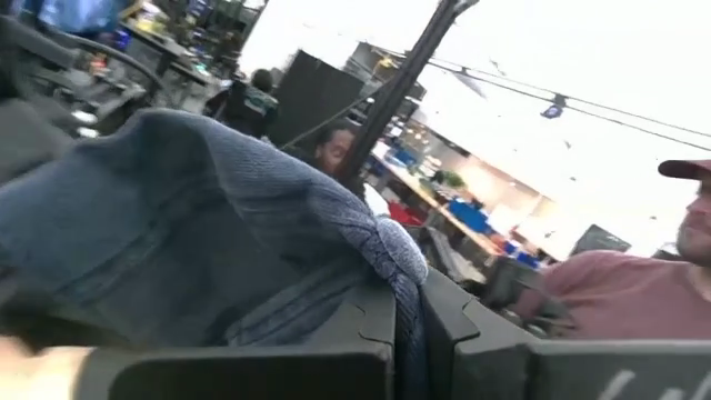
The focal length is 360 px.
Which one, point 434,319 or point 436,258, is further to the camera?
point 436,258

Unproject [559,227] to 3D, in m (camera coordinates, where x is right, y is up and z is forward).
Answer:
(2.154, -0.250, 3.841)

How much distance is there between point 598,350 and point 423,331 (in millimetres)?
44

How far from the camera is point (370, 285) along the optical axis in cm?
8.3

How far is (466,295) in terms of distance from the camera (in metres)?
0.076

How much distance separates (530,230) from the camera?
12.540 ft

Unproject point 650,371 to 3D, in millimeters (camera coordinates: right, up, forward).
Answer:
(28, -16, 34)

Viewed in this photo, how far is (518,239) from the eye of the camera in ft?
12.527

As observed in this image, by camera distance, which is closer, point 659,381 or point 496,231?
point 659,381

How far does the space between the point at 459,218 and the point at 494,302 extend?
3.522m

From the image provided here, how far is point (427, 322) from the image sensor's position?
0.237ft

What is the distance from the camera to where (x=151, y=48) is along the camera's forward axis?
294.3 cm

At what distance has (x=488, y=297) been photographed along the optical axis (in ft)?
1.879

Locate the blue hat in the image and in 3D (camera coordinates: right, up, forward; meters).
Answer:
(391,258), at (0.008, -0.013, 0.089)

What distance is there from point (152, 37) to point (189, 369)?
3.725 meters

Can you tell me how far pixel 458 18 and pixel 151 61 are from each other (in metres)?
3.155

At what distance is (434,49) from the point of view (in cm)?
63.1
